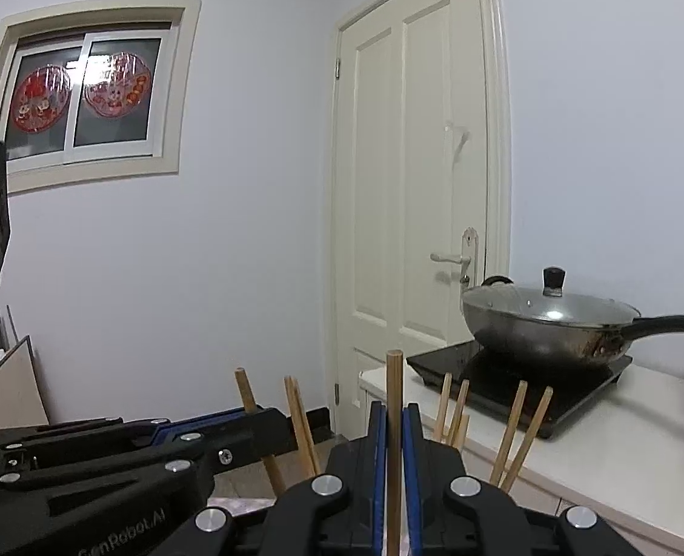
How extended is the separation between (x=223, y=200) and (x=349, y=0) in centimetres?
113.3

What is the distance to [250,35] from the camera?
1438 mm

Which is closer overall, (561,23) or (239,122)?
(561,23)

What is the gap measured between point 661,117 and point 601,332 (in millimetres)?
529

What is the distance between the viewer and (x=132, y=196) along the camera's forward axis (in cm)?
132.3

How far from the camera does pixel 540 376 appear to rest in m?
0.493

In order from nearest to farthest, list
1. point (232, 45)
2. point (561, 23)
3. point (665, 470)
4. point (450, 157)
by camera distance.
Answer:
point (665, 470) → point (561, 23) → point (450, 157) → point (232, 45)

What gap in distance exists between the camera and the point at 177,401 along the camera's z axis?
4.852 ft

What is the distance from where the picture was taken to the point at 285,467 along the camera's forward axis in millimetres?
1512

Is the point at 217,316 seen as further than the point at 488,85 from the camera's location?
Yes

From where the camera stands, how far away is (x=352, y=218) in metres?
1.528

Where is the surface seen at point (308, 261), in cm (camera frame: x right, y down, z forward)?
(-15.3, -7.6, 171.6)

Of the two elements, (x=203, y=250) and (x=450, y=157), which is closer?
(x=450, y=157)

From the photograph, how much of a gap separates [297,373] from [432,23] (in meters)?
1.590

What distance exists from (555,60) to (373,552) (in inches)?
40.18

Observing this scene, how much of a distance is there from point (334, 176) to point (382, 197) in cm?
37.0

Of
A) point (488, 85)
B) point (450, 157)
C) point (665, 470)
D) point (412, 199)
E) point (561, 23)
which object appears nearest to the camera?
point (665, 470)

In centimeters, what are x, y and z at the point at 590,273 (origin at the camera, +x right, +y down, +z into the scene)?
(54.8, -2.4, 70.3)

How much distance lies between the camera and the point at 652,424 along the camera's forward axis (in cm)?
36.9

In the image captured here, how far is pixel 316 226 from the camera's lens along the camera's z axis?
1710mm

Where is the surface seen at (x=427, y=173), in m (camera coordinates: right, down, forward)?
(0.262, -0.337, 1.138)

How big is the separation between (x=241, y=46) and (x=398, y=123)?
33.83 inches

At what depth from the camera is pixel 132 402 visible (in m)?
1.381
